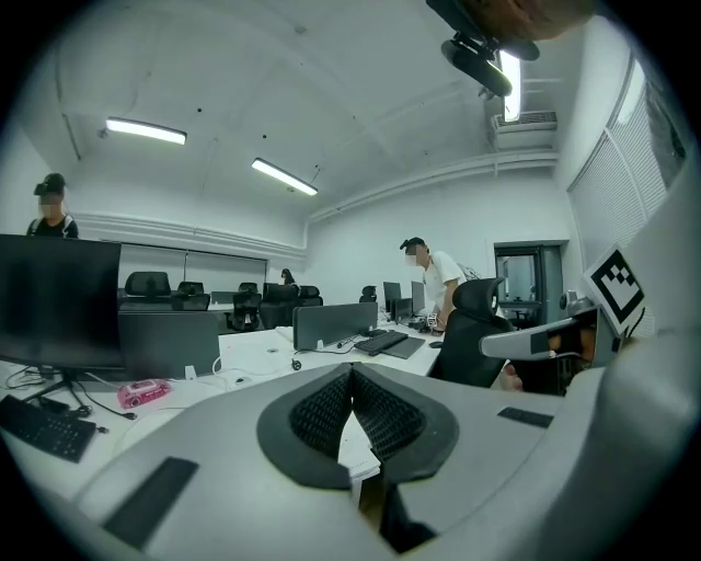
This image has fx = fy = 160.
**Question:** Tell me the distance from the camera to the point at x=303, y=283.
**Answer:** 4.28 m

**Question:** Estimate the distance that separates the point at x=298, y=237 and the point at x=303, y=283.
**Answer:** 1.20 m

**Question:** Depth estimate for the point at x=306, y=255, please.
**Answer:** 4.23 m

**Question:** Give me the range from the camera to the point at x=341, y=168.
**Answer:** 2.76 m

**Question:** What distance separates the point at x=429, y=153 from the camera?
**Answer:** 2.22 m

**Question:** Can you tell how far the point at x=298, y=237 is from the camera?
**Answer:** 3.89 m

